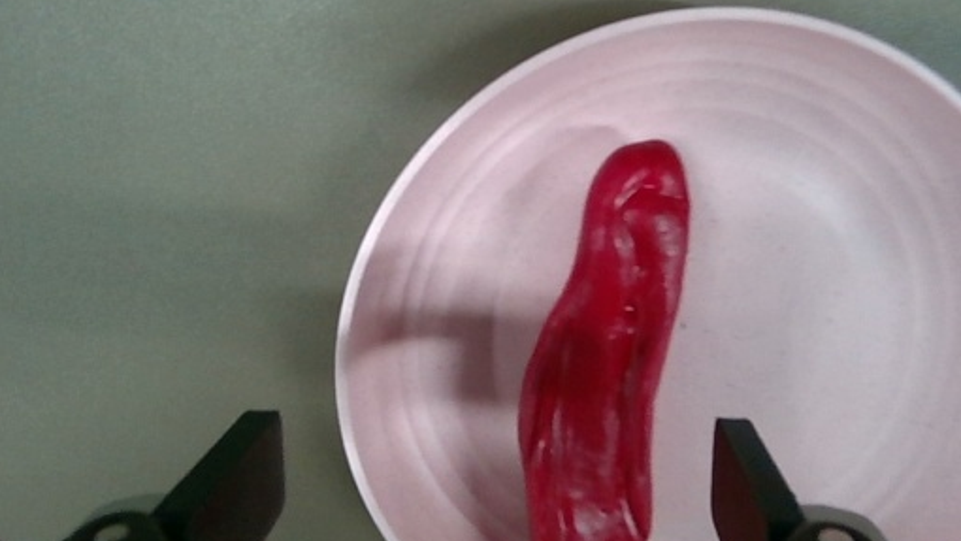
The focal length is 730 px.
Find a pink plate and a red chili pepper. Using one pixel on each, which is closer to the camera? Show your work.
Pink plate: at (867, 315), depth ≈ 21.8 cm
Red chili pepper: at (596, 364), depth ≈ 18.4 cm
Compare the depths: 18.4 < 21.8
Closer: red chili pepper
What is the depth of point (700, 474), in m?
0.228
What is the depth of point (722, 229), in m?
0.211
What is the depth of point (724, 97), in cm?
19.9
